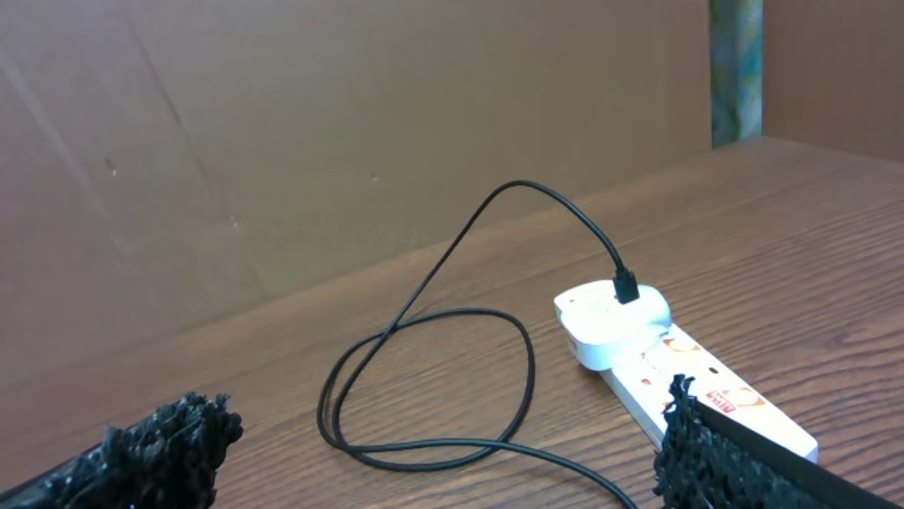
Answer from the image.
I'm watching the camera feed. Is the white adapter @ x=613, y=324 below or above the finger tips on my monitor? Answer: above
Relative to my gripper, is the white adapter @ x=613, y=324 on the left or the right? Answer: right
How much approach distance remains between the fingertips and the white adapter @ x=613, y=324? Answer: approx. 183 mm
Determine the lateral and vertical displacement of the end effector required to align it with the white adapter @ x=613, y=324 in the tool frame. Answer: right by 108 mm, then down by 97 mm
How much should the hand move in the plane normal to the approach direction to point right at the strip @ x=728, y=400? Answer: right by 159 mm, then down by 114 mm
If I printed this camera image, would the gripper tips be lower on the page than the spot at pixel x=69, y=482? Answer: no
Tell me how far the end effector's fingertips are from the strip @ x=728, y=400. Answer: approx. 235 mm
